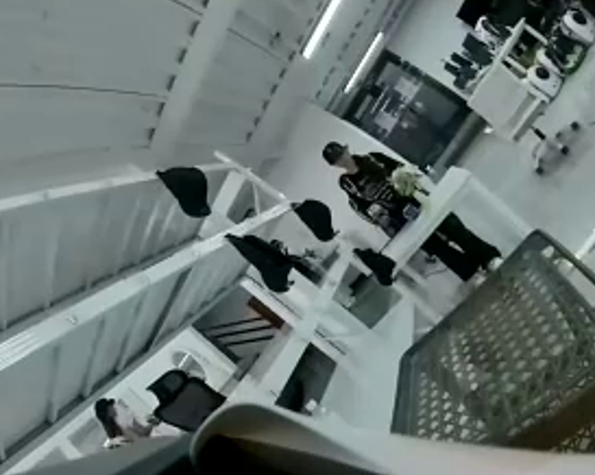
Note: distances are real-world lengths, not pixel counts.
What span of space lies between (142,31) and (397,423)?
218.0cm

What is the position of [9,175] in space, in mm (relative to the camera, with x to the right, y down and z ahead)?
(-1518, -396, 1352)

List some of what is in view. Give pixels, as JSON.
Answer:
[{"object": "wicker table", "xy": [526, 349]}]

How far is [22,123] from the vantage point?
1.29 meters

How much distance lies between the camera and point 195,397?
1576mm

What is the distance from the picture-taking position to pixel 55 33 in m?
1.19

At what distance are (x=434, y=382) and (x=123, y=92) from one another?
7.028 feet

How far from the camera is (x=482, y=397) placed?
0.56 metres

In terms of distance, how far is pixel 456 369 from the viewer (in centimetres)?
69.5

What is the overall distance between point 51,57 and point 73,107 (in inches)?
13.37

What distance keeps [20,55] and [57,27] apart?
226 millimetres

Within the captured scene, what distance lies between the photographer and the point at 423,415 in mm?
655

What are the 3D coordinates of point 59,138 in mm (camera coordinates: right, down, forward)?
(-1321, -622, 1556)

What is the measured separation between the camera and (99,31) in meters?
1.40

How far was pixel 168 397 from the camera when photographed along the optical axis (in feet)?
5.07
